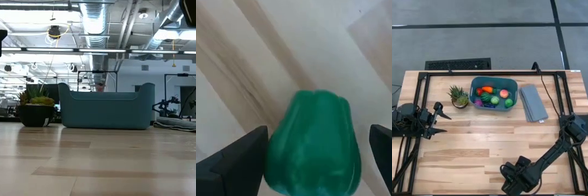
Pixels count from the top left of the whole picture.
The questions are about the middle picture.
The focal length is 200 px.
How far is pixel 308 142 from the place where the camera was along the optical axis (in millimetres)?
81

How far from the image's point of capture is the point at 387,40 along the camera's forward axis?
0.11 m

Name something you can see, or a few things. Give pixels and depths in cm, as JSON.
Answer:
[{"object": "smooth green pepper", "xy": [314, 147], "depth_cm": 8.0}]

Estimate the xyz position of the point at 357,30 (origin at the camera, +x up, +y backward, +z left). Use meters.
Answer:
(0.038, -0.111, -0.036)

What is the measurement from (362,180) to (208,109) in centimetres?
10.4

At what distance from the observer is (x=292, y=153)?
8.1cm

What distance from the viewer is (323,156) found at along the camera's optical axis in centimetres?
7.8

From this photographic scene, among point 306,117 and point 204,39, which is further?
point 204,39

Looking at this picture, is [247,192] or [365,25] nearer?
[247,192]

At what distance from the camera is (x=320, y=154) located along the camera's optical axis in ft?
0.26

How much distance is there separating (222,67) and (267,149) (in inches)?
2.35

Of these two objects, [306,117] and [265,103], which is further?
[265,103]

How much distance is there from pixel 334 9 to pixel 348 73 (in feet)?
0.12

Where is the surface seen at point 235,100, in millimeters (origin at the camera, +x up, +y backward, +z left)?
(-2, -122, 36)

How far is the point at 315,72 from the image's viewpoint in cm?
11.6

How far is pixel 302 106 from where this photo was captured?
0.09 metres

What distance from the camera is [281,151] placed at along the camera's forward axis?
0.276 feet
